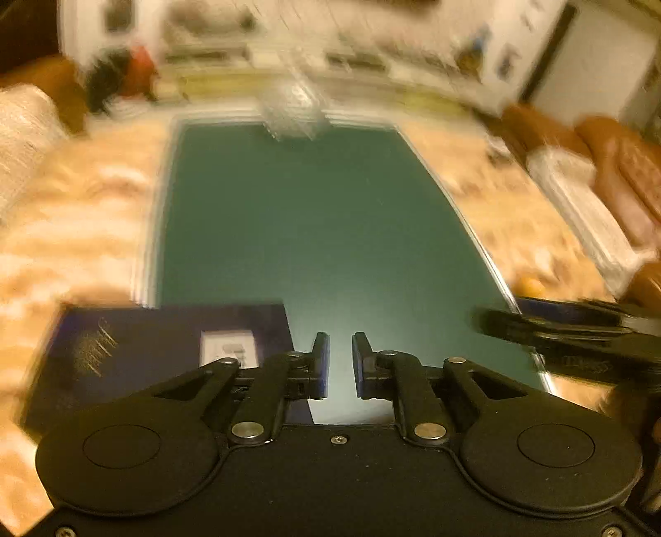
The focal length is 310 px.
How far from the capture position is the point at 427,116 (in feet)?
6.937

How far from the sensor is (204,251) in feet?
1.329

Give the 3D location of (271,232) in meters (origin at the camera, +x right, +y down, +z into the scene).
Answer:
(-0.100, -0.050, 0.452)

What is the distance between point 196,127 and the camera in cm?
58.3

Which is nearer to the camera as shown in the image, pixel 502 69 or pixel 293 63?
pixel 293 63

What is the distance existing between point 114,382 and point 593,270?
1058mm

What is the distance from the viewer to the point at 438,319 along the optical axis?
16.83 inches

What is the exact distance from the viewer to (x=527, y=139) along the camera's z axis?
1349mm

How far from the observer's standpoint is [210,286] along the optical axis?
377 millimetres

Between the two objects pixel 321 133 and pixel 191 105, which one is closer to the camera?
pixel 321 133

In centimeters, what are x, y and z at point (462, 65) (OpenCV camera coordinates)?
(101.6, -164.9, 200.1)

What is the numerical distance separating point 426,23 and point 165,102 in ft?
6.324

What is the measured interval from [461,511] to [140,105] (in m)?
2.036

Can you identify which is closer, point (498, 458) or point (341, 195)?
point (498, 458)

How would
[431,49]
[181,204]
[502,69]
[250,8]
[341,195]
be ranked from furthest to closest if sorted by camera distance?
[502,69]
[431,49]
[250,8]
[341,195]
[181,204]

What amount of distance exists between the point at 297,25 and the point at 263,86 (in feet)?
1.782

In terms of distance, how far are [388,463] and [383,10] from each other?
2434 millimetres

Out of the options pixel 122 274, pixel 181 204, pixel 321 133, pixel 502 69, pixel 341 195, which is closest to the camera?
pixel 122 274

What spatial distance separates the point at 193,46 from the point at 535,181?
2012mm

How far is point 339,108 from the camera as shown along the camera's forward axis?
1886 millimetres

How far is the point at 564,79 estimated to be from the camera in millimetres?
2272

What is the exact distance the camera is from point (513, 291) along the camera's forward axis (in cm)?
51.6

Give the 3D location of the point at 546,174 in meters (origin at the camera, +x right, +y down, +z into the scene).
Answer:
(1.043, -0.457, 1.244)
